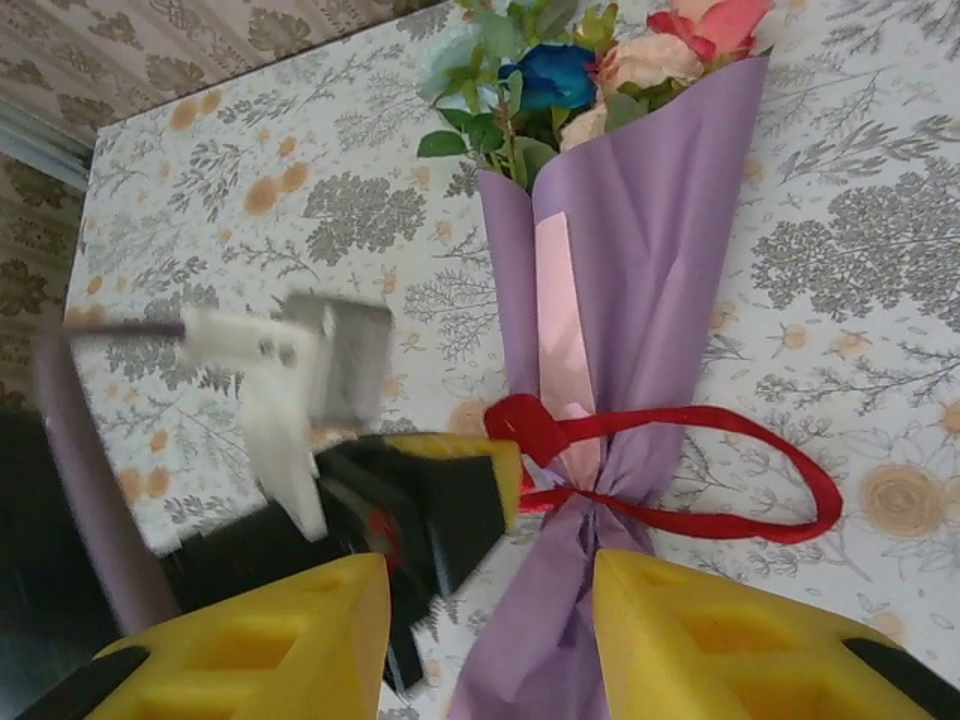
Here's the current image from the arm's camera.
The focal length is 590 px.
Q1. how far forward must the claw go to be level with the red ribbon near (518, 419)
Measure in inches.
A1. approximately 7.7 inches

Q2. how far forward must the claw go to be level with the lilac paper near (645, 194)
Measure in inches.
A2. approximately 11.4 inches

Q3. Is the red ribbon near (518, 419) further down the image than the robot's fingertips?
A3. no

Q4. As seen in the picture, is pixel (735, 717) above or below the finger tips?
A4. below

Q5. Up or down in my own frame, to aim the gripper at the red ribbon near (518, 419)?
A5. down

